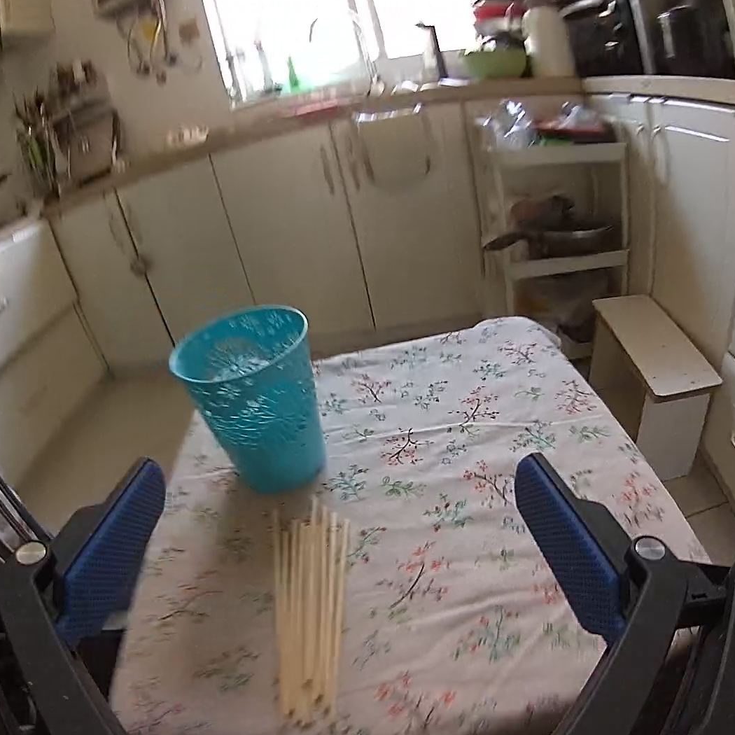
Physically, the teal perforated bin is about 18.8 cm in length.
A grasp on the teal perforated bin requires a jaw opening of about 11.1 cm.
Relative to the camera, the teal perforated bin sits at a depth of 35.9 cm.
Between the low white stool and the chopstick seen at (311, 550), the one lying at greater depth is the low white stool.
